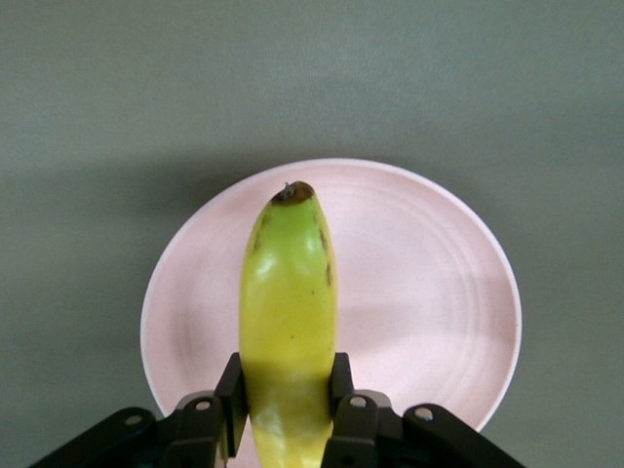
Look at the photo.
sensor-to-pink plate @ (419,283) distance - 0.208 meters.
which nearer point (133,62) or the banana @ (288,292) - The banana @ (288,292).
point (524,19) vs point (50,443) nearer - Point (524,19).
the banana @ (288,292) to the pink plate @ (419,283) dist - 0.107 meters.
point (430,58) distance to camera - 0.184 meters.
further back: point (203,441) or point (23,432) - Point (23,432).
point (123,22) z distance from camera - 0.176 meters.
